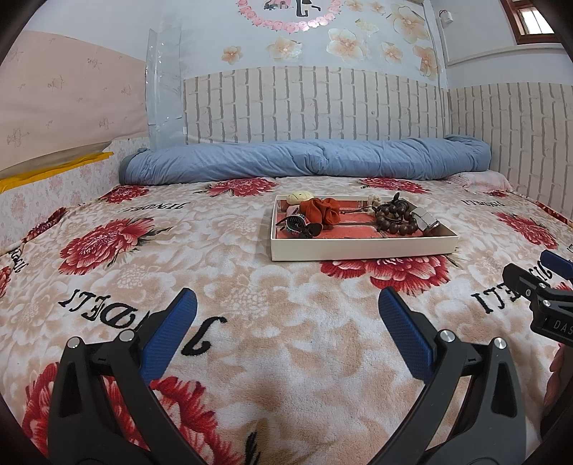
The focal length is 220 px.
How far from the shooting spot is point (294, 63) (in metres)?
1.057

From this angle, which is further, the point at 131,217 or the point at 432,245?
the point at 131,217

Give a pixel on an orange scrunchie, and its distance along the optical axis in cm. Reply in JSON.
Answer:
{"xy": [320, 210], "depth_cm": 39.2}

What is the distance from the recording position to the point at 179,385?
13.1cm

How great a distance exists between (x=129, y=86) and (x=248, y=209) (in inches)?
44.69

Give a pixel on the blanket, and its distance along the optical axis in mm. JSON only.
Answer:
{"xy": [250, 322], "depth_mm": 212}

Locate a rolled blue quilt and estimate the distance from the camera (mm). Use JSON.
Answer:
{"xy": [307, 161], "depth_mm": 882}

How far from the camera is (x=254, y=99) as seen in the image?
1151mm

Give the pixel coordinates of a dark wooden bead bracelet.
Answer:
(395,216)

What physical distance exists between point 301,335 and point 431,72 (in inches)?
69.89

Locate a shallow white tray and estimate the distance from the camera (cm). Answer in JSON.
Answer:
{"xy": [362, 246], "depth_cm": 30.5}

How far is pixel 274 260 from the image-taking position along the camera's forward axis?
0.320 m

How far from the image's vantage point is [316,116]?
1.198 meters

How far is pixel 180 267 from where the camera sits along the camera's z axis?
300 mm

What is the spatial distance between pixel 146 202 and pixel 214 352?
0.694m

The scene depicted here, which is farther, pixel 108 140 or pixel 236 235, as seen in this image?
pixel 108 140

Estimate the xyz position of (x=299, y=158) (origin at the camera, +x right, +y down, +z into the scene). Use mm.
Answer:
(52, -285, 881)

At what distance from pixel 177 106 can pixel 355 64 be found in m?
1.147

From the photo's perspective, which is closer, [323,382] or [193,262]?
[323,382]

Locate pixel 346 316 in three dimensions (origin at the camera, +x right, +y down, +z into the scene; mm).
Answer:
(63, 94, 216)

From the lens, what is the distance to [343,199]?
1.695ft

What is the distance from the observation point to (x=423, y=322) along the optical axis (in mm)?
70
